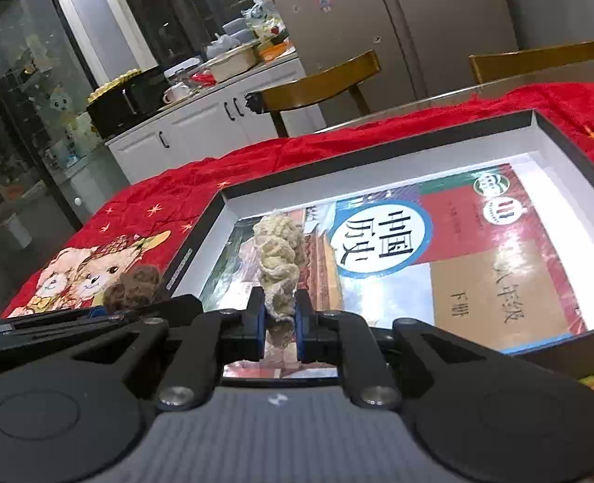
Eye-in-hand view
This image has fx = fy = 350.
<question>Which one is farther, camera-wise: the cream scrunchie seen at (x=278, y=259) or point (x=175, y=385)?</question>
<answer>The cream scrunchie seen at (x=278, y=259).</answer>
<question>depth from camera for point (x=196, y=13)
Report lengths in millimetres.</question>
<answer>1805 millimetres.</answer>
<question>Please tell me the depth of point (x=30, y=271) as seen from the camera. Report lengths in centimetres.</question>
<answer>139.3 centimetres.</answer>
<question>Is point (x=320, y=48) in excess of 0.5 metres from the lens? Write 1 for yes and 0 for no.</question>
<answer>1</answer>
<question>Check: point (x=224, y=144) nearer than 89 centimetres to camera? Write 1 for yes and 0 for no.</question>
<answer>0</answer>
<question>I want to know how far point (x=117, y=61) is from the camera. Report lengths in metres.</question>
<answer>1.946 metres.</answer>
